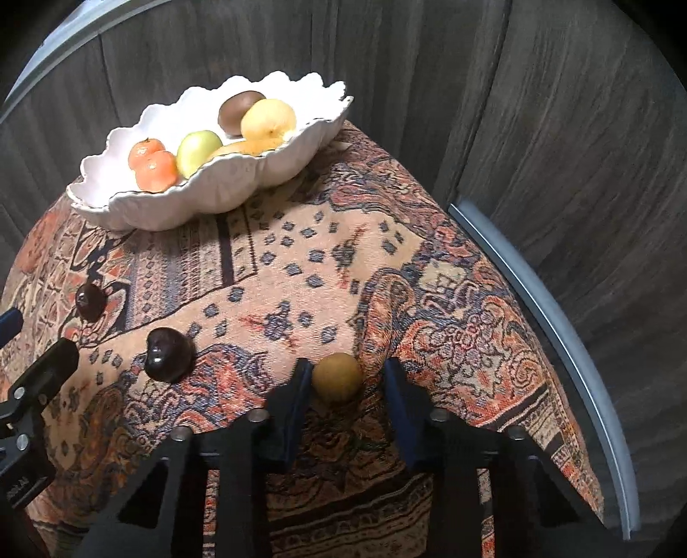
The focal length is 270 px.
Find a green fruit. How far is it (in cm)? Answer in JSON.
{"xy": [196, 146], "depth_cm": 17.1}
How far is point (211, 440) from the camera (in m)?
0.067
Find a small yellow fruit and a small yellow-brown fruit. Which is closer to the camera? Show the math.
Small yellow fruit: pixel (270, 117), depth ≈ 18.6 cm
Small yellow-brown fruit: pixel (337, 374), depth ≈ 10.9 cm
Comparison: 10.9 < 18.6
Closer: small yellow-brown fruit
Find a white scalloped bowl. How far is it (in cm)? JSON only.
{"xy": [237, 171], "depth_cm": 12.3}
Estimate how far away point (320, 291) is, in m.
0.149
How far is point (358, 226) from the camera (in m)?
0.156
